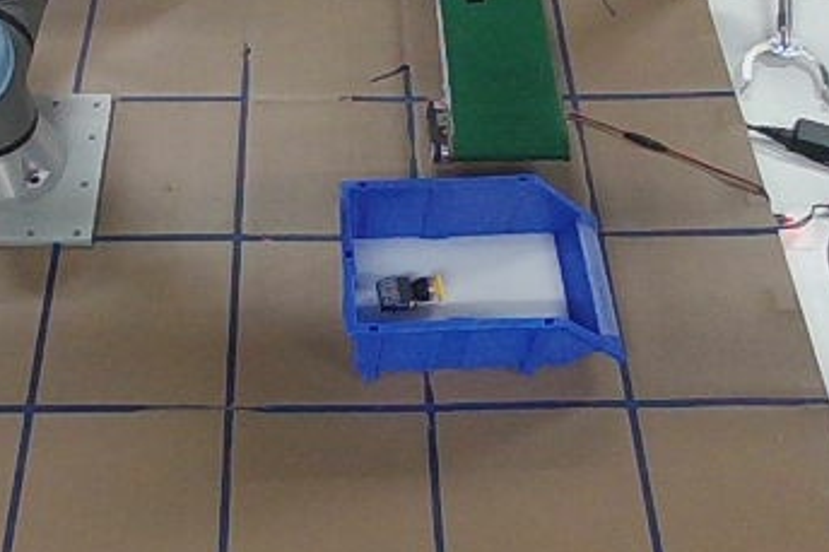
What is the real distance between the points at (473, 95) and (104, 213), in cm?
52.4
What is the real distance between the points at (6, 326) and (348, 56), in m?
0.630
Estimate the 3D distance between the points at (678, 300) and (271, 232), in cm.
52.9
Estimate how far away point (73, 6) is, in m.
1.394
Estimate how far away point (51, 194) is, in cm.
119.7
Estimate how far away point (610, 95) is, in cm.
129.5
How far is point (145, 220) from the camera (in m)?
1.194
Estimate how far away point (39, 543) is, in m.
0.985
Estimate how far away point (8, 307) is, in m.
1.130
